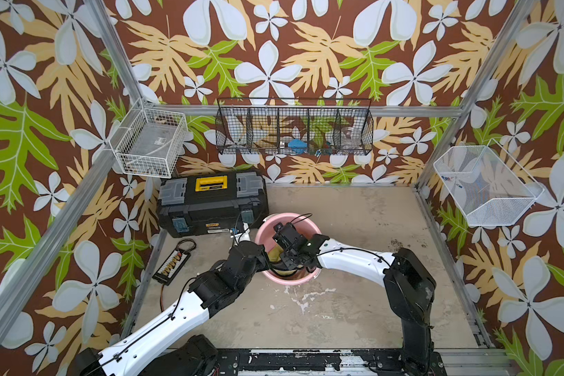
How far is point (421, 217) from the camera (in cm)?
113.4
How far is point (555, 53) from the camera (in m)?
0.633
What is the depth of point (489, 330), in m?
0.859
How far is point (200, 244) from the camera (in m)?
1.026
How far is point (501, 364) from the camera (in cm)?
79.0
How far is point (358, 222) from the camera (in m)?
1.092
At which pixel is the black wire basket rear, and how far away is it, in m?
(257, 125), 0.992 m
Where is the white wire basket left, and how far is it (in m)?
(149, 142), 0.878 m
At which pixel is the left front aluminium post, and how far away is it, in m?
(23, 278), 0.494 m
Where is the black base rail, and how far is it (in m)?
(389, 363), 0.760 m
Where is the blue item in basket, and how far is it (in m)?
(297, 145), 0.962 m
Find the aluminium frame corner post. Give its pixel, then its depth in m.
(492, 62), 0.812 m
